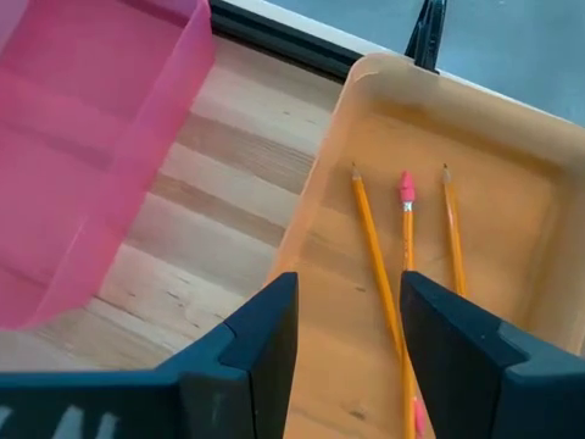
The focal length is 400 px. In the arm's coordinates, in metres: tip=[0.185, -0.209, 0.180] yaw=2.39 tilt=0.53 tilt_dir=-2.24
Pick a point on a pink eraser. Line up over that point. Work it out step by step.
Pink eraser: at (405, 184)
Where the gripper would land: (344, 289)
Offset right in the picture: about 0.046 m
Offset up in the picture: about 0.078 m
Picture right, in the arm's axes = (cos(yaw), sin(yaw)) = (cos(2.39), sin(2.39)) = (-0.731, 0.683)
Picture up, in the arm's axes = (-sin(yaw), cos(yaw)) = (-0.683, -0.731)
Move = offset right * picture right + offset up * picture up = 0.046 * (-0.731, 0.683) + 0.078 * (-0.683, -0.731) = (-0.087, -0.026) m
Goal = tip + move = (0.185, -0.209) + (-0.087, -0.026) = (0.098, -0.235) m
Length of the move = sqrt((-0.087)^2 + (-0.026)^2) = 0.091 m
Lined up already (within 0.02 m)? 0.091 >= 0.02, so no
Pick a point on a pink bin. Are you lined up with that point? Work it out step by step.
Pink bin: at (61, 79)
Where the gripper would land: (344, 289)
Offset right in the picture: about -0.233 m
Offset up in the picture: about 0.170 m
Picture right, in the arm's axes = (cos(yaw), sin(yaw)) = (cos(2.39), sin(2.39)) = (-0.731, 0.683)
Picture up, in the arm's axes = (-sin(yaw), cos(yaw)) = (-0.683, -0.731)
Move = offset right * picture right + offset up * picture up = -0.233 * (-0.731, 0.683) + 0.170 * (-0.683, -0.731) = (0.054, -0.283) m
Goal = tip + move = (0.185, -0.209) + (0.054, -0.283) = (0.239, -0.492) m
Length of the move = sqrt(0.054^2 + (-0.283)^2) = 0.288 m
Lined up (within 0.02 m)? 0.288 >= 0.02, so no
